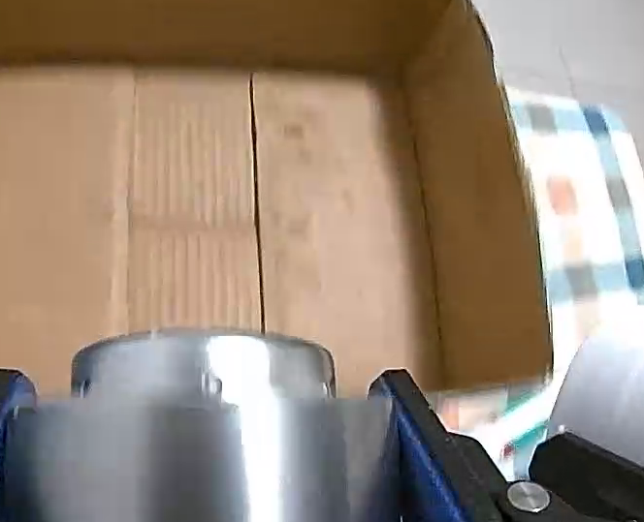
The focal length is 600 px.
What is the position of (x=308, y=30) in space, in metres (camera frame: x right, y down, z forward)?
(-0.005, -0.167, 0.411)

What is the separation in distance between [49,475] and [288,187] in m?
0.347

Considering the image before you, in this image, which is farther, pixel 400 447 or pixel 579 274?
pixel 579 274

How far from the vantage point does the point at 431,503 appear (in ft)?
0.315

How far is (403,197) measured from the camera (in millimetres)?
441

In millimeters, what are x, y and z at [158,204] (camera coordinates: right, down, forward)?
(-110, -38, 389)

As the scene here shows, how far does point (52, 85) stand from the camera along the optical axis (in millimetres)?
387

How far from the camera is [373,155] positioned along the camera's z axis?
446 mm

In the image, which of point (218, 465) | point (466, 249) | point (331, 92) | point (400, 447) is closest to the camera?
point (218, 465)

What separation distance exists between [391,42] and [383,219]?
13.3 cm

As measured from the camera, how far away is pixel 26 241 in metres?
0.353

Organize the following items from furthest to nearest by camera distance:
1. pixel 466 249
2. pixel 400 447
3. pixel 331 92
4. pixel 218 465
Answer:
pixel 331 92 > pixel 466 249 > pixel 400 447 > pixel 218 465

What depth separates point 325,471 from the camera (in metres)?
0.091

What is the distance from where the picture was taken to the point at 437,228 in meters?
0.401

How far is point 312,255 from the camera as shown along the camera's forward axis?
41.2 cm

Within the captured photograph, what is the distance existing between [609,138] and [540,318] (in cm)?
35.1

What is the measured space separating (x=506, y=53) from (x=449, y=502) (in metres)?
1.685

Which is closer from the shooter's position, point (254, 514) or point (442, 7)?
point (254, 514)

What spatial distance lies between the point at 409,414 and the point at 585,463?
0.052 meters

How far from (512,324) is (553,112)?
0.992 feet

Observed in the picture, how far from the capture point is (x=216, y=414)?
3.33 inches

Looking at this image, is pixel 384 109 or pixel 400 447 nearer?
pixel 400 447

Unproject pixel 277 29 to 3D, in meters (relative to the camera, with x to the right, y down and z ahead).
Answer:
(-0.028, -0.167, 0.408)
